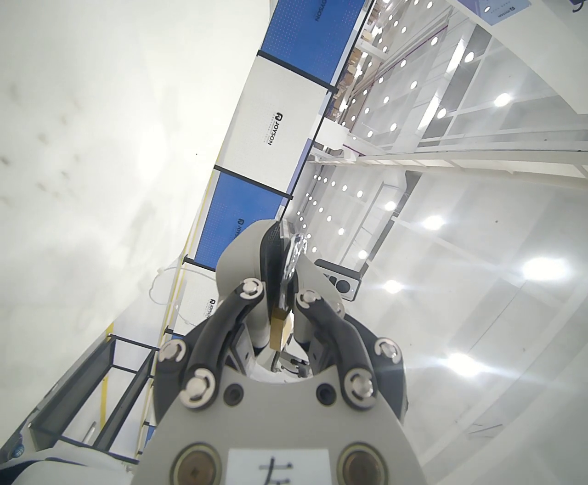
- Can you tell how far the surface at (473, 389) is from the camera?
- 199.4 in
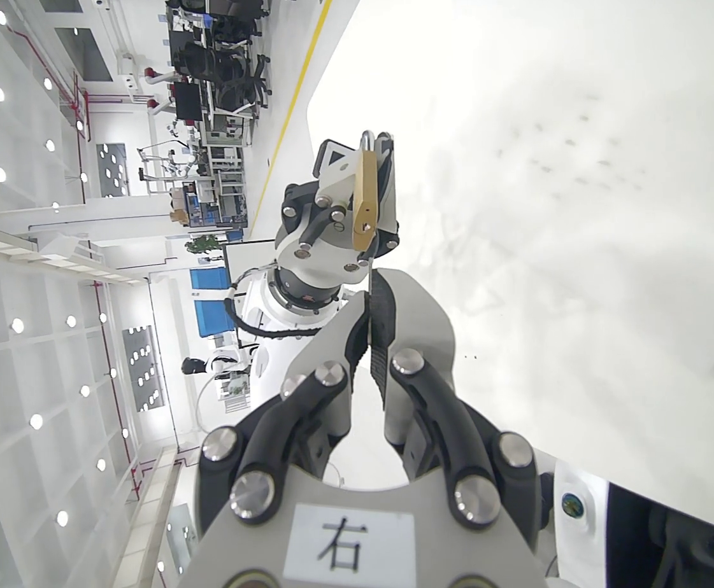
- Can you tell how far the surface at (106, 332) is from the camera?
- 213.3 in
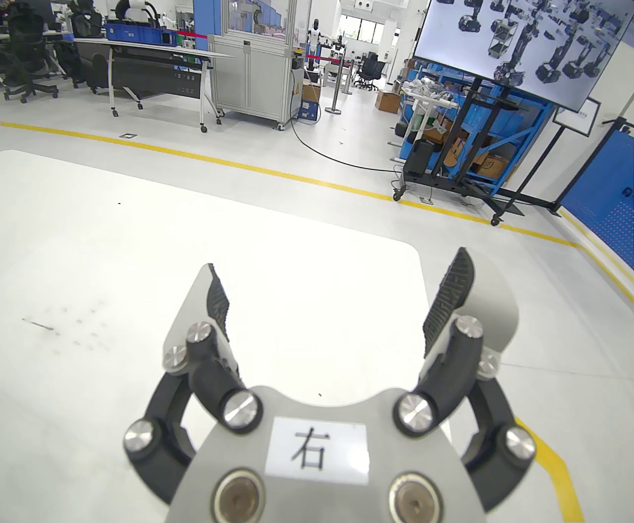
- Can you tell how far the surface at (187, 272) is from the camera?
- 13.5 in
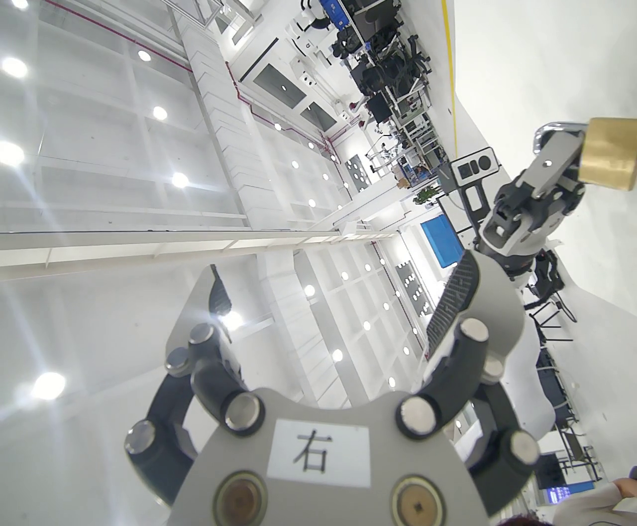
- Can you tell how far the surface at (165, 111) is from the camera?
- 136.9 in
